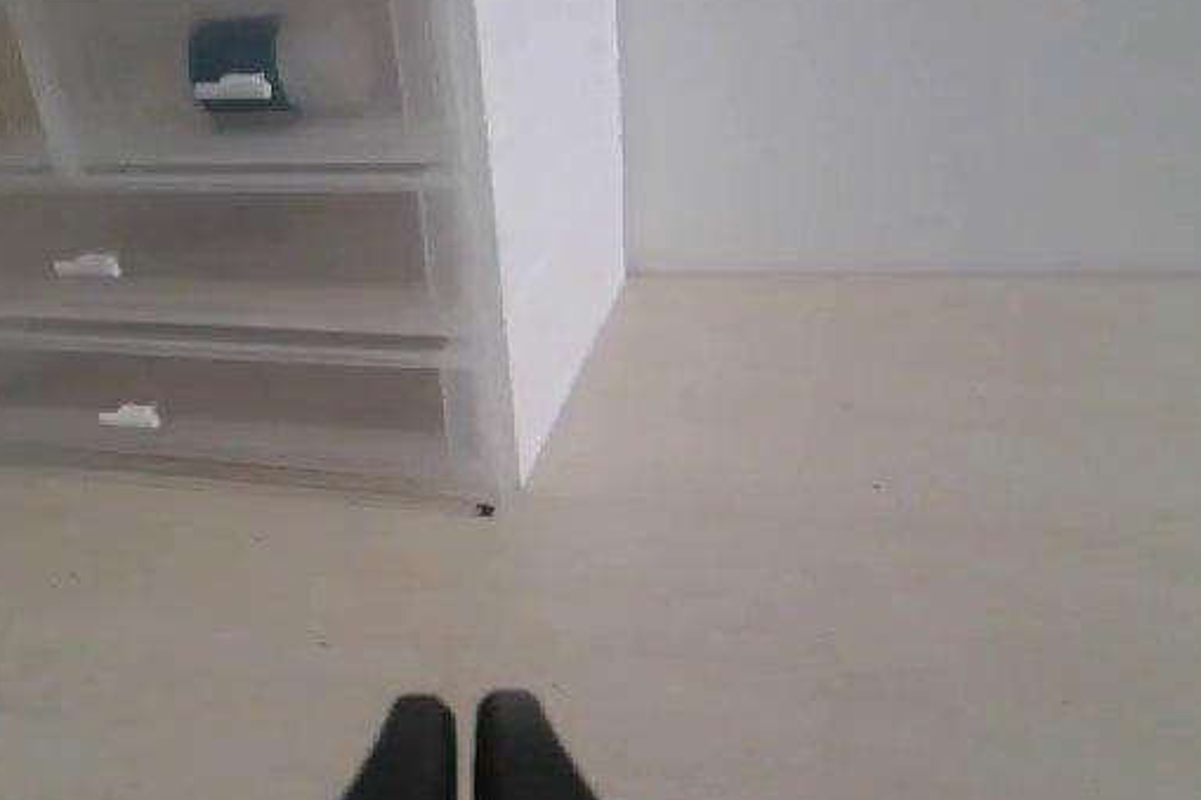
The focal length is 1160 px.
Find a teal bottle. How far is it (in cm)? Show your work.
Pixel: (234, 57)
Edges: (187, 71), (276, 63)
Size in the image = sqrt((276 - 187)^2 + (71 - 63)^2) = 89 px
Physical size ≈ 3.6 cm
Distance = focal length * physical size / size in the image = 1160 * 3.6 / 89 = 46.9 cm
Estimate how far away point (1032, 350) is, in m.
0.577
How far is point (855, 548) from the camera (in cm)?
45.6
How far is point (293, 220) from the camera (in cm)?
47.3
